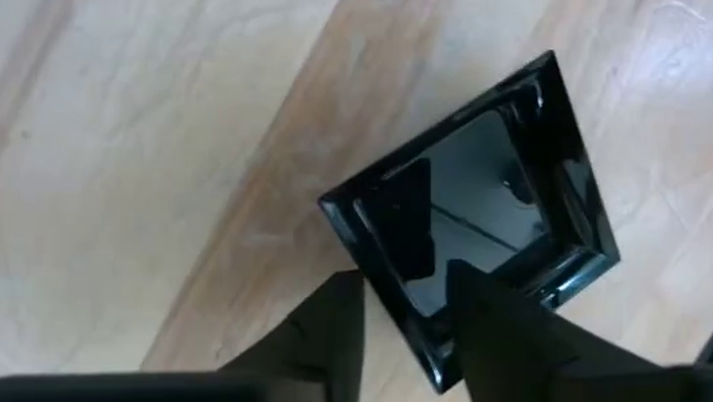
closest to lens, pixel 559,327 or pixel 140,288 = Pixel 559,327.
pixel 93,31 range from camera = 8.8 cm.
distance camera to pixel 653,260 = 15.7 cm.
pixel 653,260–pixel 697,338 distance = 5.1 cm.
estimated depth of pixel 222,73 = 9.7 cm.
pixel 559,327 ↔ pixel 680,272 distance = 13.3 cm.
